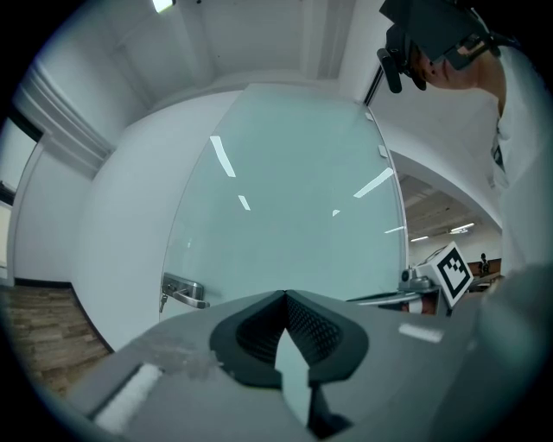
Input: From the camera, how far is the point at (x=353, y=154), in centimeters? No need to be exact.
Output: 52 centimeters
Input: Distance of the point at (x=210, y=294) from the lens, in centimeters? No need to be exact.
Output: 36 centimeters
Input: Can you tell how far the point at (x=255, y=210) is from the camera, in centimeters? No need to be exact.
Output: 43 centimeters
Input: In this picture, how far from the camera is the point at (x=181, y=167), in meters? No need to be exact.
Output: 0.48 meters
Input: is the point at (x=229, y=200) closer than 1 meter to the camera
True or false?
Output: True
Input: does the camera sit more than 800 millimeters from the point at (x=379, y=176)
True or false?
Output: False
